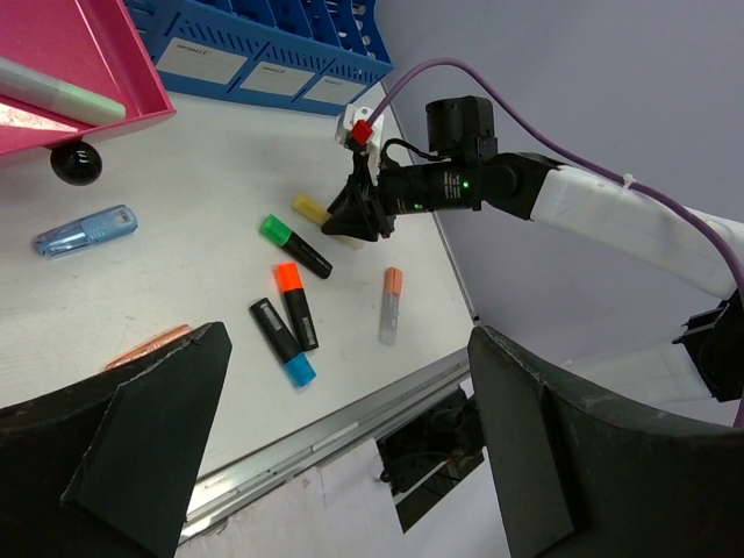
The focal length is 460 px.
1. After going 13 inches forward, am I still short of the black knob?
Options: Yes | No
No
2. Which way, and how far, should the hand shift sideways to be centered on the black knob?
Options: left by 7 inches | right by 7 inches
left by 7 inches
